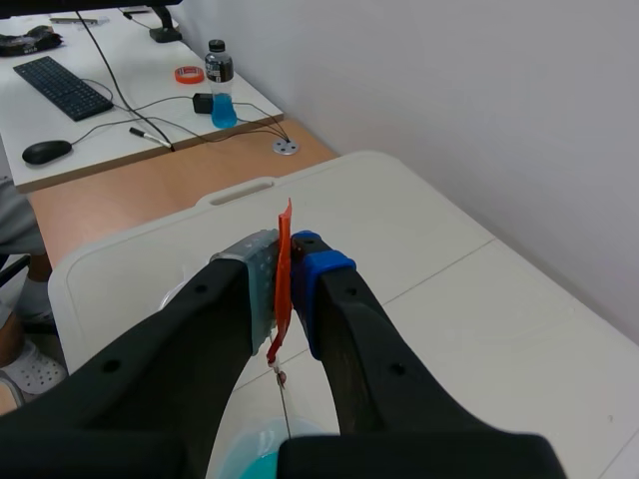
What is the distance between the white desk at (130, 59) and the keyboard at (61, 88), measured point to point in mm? The actual distance between the white desk at (130, 59) and the keyboard at (61, 88) is close to 279 millimeters.
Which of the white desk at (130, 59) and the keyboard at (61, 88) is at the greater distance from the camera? Between the white desk at (130, 59) and the keyboard at (61, 88), the greater distance from the camera belongs to the white desk.
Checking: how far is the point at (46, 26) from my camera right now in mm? The point at (46, 26) has a depth from the camera of 1380 millimeters.
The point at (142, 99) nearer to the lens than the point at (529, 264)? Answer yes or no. No.
